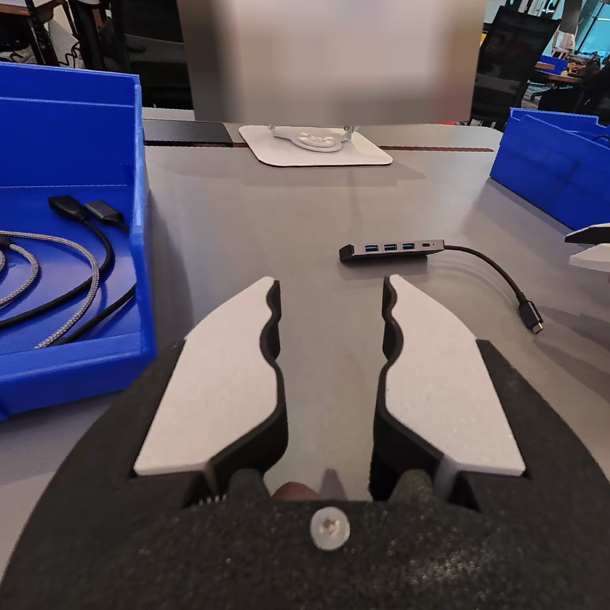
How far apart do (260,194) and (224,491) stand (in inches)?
14.48

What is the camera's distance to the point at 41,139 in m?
0.324

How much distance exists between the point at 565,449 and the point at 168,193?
1.311ft

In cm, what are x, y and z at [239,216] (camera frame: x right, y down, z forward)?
(-6.6, -9.5, 35.1)

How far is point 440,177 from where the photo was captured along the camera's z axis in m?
0.504

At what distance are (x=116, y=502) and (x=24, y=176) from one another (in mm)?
396

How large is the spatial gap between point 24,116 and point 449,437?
0.415 meters

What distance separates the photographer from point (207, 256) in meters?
0.297

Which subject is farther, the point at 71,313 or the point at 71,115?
the point at 71,115

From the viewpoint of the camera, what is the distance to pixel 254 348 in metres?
0.091

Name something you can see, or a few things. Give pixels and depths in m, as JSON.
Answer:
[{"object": "blue plastic bin", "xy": [74, 377], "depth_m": 0.156}]

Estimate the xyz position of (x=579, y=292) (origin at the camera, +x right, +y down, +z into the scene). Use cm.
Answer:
(28.7, -1.4, 31.0)

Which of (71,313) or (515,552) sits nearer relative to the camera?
(515,552)

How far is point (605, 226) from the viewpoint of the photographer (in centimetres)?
24.2

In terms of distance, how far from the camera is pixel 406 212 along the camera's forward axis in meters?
0.402

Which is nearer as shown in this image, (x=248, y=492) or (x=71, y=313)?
(x=248, y=492)

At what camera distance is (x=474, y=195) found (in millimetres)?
466

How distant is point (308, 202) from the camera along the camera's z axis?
393 mm
